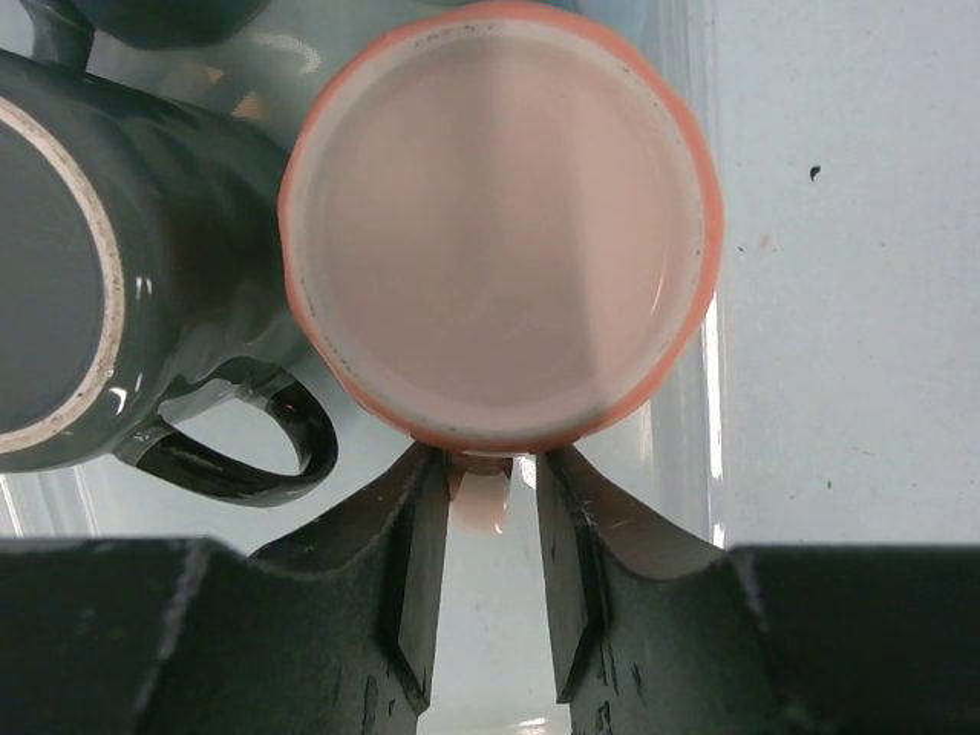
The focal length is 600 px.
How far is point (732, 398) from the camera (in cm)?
19.8
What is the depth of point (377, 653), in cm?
5.7
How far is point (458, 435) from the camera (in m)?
0.109
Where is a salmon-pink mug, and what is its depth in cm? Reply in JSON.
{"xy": [501, 198], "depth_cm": 10.2}
